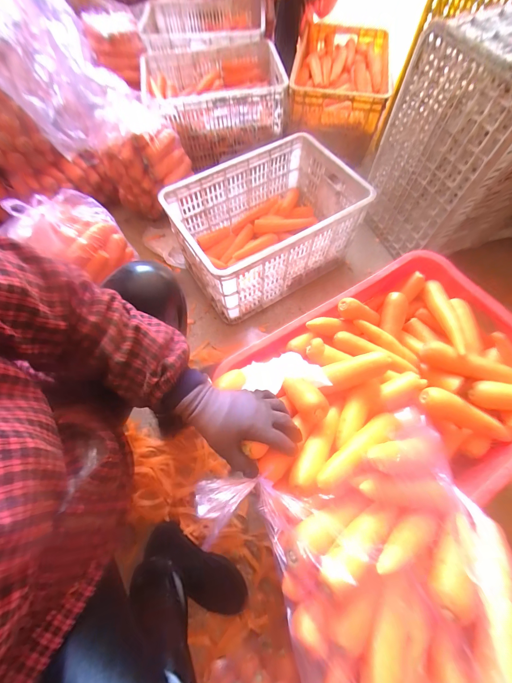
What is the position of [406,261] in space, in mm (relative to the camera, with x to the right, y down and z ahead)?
(346, -184, 616)

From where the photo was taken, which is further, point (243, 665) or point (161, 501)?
point (161, 501)

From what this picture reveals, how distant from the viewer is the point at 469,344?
22.13 inches

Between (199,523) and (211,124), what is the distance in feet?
4.391

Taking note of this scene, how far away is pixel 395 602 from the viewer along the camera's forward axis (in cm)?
29.3

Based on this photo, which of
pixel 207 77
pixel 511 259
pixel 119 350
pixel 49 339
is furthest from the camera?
pixel 207 77

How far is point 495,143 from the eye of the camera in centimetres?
57.6

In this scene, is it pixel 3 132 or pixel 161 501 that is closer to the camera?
pixel 161 501

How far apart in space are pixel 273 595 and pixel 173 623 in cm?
27.1

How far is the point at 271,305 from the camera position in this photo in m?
0.890

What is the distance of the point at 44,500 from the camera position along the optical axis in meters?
0.215

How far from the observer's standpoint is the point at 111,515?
357mm

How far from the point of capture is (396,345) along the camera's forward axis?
56.1 cm

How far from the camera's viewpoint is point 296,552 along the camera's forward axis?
0.314 metres

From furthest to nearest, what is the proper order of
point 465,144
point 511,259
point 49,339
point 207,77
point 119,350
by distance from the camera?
point 207,77
point 511,259
point 465,144
point 119,350
point 49,339

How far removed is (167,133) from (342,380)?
39.31 inches

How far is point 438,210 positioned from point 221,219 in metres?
0.680

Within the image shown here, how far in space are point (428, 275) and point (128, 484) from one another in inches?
28.44

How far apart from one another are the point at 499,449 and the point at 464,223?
2.168 ft

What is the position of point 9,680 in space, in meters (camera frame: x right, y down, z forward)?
(-0.252, 0.347, 0.274)

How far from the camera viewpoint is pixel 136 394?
0.346 m

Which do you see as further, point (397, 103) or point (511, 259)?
point (511, 259)

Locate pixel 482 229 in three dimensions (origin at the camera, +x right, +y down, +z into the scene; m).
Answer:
(0.752, -0.370, 0.889)
